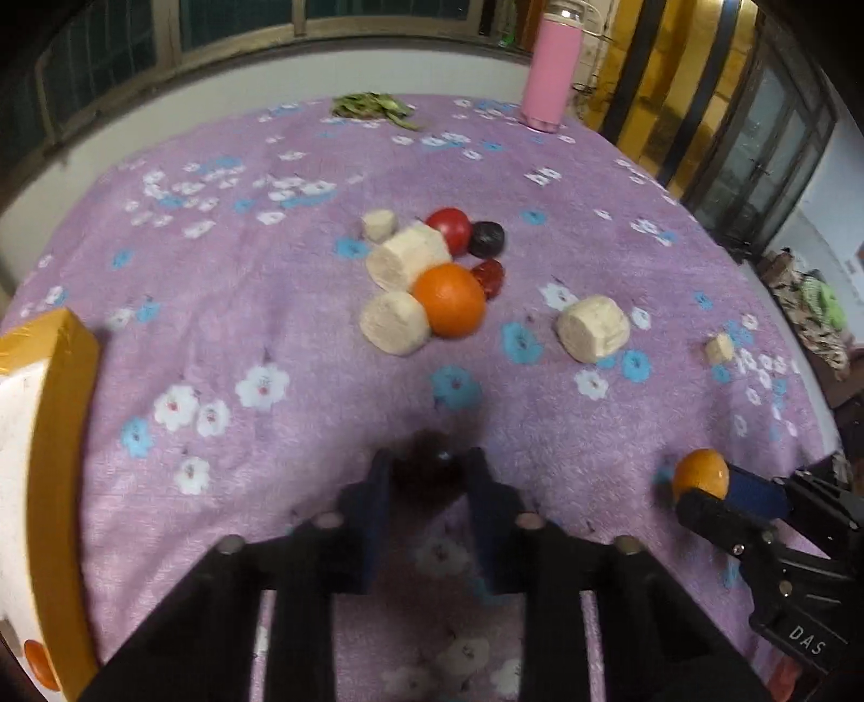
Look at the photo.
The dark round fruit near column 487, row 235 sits 18.3 centimeters from the camera.
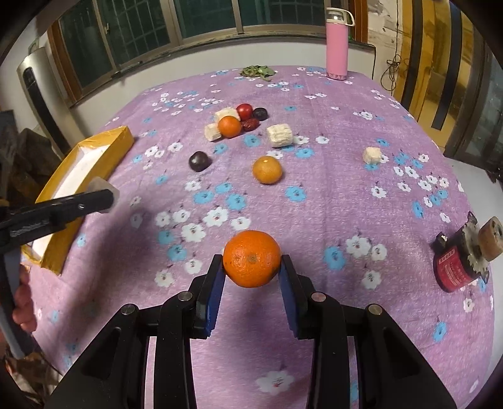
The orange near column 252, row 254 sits 10.3 centimeters from the camera.
